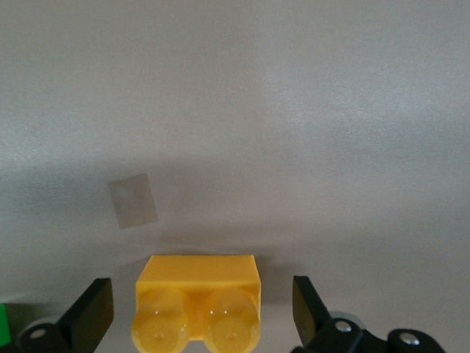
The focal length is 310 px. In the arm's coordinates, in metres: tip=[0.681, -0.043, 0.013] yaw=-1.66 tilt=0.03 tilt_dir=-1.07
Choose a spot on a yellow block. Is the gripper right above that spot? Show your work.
Yellow block: pixel (198, 301)
Going straight down, the gripper lands at: (204, 282)
Gap right in the picture ≈ -0.002 m
Gap up in the picture ≈ -0.003 m
Picture right, in the arm's axes = (cos(yaw), sin(yaw)) = (cos(-1.66), sin(-1.66)) = (-0.089, -0.996)
Picture up, in the arm's axes = (-sin(yaw), cos(yaw)) = (0.996, -0.089)
Move = gap right · picture right + gap up · picture up = -0.002 · (-0.089, -0.996) + (-0.003) · (0.996, -0.089) = (-0.003, 0.002) m
New position = tip + move = (0.681, -0.043) + (-0.003, 0.002) = (0.678, -0.041) m
Length of the move = √((-0.003)² + 0.002²) = 0.004 m
Lined up (within 0.02 m)? 0.004 < 0.02, so yes
